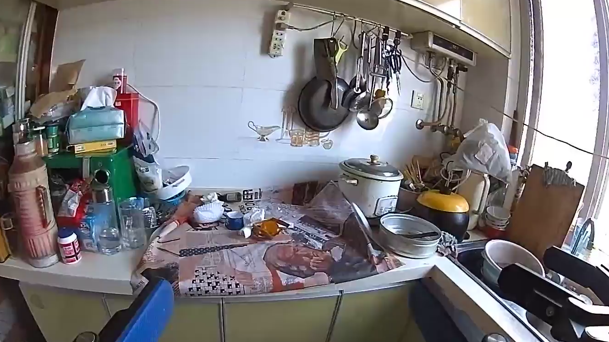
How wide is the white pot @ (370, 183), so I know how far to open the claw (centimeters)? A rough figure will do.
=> About 22 cm.
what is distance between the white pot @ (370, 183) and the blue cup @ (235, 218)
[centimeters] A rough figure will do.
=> About 46 cm.
